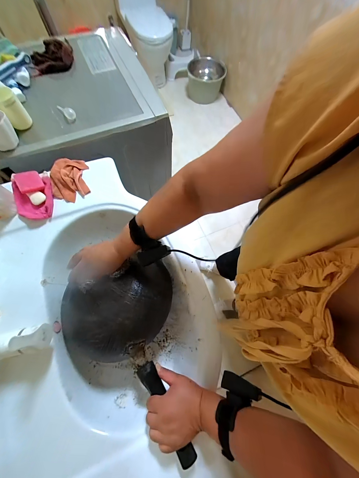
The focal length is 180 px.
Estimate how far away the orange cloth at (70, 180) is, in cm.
54.4
